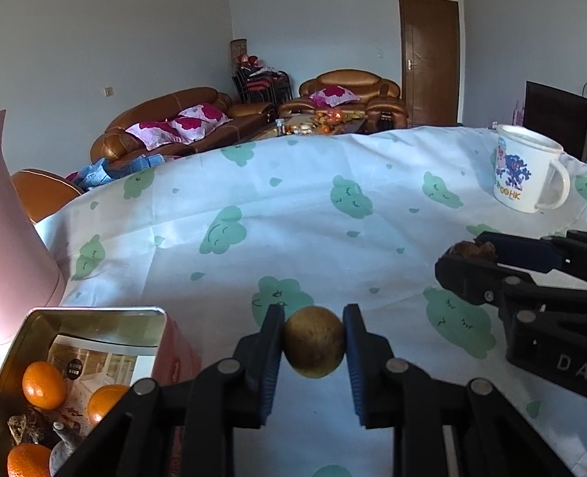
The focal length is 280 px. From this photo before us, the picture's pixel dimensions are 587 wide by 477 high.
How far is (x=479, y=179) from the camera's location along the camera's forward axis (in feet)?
1.092

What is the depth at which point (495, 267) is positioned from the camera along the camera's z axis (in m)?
0.102

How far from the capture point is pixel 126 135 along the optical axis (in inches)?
78.00

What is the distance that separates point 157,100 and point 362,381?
10.304ft

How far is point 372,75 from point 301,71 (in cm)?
112.8

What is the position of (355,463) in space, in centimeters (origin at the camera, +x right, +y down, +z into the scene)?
(2.9, 11.3, 10.5)

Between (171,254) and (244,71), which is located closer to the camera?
(171,254)

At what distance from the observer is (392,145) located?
0.343 meters

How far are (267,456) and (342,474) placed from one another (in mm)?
39

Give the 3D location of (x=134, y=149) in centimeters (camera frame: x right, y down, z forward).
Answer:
(-132.5, -73.0, 198.3)

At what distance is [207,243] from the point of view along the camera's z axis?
0.920ft

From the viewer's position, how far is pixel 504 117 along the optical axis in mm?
2153

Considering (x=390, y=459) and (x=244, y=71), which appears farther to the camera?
(x=244, y=71)

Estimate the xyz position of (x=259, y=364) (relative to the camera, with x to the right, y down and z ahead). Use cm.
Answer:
(-1.1, 3.9, 8.1)

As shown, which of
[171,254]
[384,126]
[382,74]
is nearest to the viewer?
[171,254]

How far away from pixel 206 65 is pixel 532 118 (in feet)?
12.514

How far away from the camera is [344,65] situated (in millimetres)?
3496

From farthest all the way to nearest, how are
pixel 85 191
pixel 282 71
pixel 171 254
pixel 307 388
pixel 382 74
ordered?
pixel 282 71
pixel 382 74
pixel 85 191
pixel 171 254
pixel 307 388

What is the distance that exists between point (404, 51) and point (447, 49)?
663 millimetres

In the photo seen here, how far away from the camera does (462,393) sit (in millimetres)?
62

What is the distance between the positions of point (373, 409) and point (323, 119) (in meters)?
2.109

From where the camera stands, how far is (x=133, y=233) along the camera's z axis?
0.936 ft

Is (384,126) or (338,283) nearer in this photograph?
(338,283)
